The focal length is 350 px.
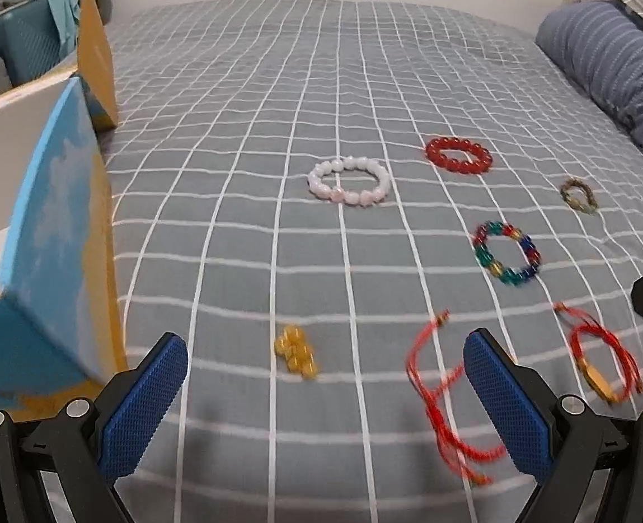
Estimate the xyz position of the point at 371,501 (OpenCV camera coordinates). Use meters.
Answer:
(0.024, 0.116, 0.136)

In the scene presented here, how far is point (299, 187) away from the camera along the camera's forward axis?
0.288 meters

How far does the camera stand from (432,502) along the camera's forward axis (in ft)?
0.434

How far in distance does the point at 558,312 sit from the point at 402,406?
13.7 centimetres

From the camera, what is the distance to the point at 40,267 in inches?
3.90

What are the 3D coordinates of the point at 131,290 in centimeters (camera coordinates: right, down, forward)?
(-12.8, 2.1, 20.6)

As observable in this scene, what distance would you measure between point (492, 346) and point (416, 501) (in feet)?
0.326

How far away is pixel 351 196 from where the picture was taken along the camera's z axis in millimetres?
270

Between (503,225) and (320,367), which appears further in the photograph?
(503,225)

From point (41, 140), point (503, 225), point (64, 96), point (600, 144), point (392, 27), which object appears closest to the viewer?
point (41, 140)

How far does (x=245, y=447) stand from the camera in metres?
0.154

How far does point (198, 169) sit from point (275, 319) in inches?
7.01

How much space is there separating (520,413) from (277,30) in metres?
0.889

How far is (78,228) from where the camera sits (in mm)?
159

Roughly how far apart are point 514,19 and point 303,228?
1.203 metres

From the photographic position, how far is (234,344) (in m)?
0.192

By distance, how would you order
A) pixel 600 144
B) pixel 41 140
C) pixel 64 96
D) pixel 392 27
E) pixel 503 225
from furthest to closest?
1. pixel 392 27
2. pixel 600 144
3. pixel 503 225
4. pixel 64 96
5. pixel 41 140

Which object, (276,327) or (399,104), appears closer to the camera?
(276,327)

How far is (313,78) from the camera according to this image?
49.8 cm

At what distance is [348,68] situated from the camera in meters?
0.541

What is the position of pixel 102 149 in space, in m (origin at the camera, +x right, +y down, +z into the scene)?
(-0.265, -0.131, 0.337)

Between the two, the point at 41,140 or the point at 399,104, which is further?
the point at 399,104

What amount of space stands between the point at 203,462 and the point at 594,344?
26.2cm
